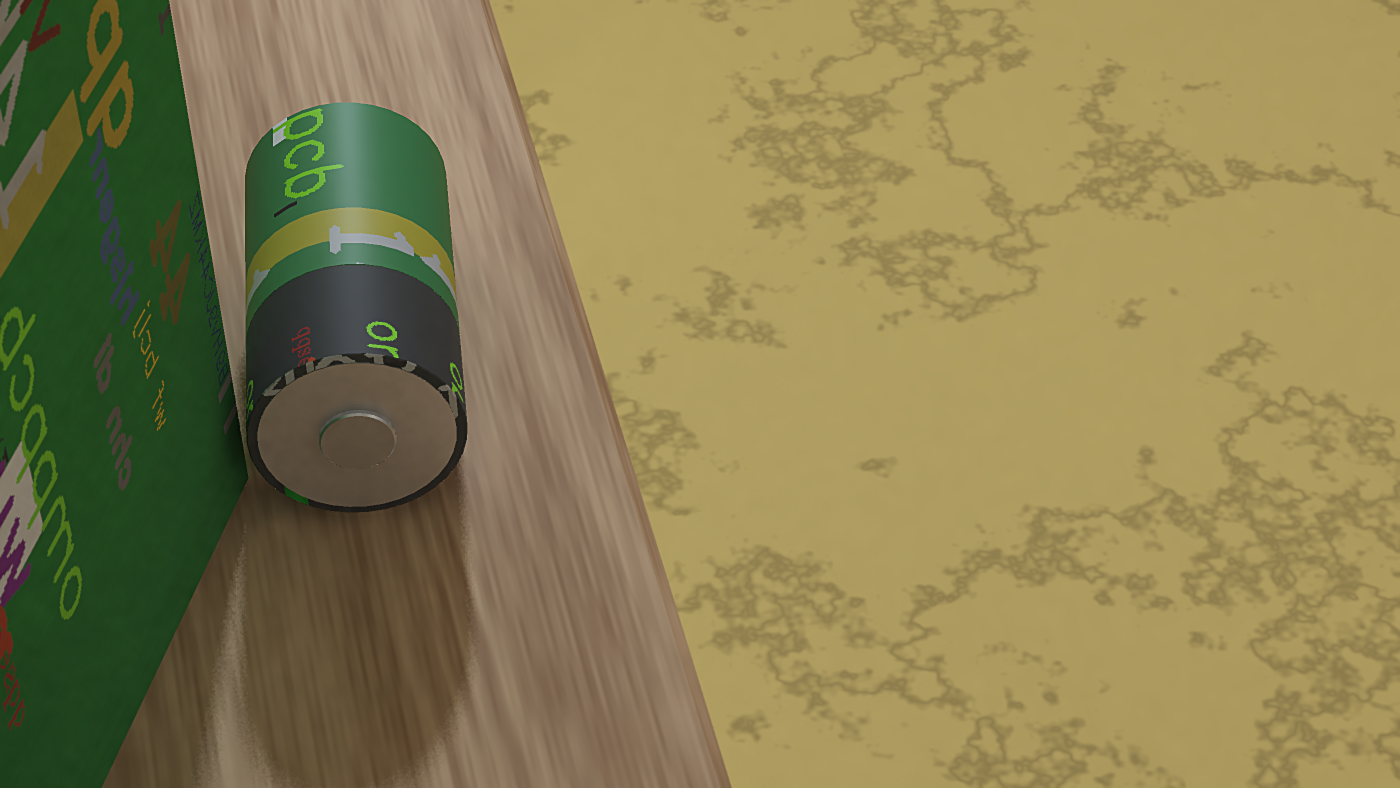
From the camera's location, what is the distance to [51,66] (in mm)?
363

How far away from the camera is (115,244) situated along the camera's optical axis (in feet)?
1.286

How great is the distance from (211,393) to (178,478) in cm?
1.5

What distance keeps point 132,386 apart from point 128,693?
46 mm

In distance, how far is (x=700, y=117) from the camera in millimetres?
1775

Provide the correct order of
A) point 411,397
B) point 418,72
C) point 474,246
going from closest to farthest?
point 411,397, point 474,246, point 418,72

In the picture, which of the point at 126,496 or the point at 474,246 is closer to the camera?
the point at 126,496

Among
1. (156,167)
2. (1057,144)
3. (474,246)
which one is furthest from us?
(1057,144)

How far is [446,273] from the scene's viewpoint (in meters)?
0.462

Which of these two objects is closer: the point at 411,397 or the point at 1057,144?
the point at 411,397

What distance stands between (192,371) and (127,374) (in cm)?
2.6

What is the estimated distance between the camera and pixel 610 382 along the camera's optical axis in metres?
1.607

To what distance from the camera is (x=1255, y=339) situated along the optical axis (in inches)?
63.97

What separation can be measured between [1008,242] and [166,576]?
1.288m

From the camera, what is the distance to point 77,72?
37.1 cm

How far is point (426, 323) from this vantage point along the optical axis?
445mm

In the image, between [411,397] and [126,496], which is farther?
[411,397]

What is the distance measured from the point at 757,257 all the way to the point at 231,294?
3.918 ft

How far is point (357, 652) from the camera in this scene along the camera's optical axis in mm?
435

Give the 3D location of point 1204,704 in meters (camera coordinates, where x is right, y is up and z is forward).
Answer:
(0.244, -0.150, 1.435)

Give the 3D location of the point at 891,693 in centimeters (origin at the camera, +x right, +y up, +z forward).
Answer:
(9.3, -14.6, 144.3)

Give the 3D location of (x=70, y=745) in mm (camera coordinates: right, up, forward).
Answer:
(-85, -48, 402)

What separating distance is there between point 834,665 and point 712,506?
125mm
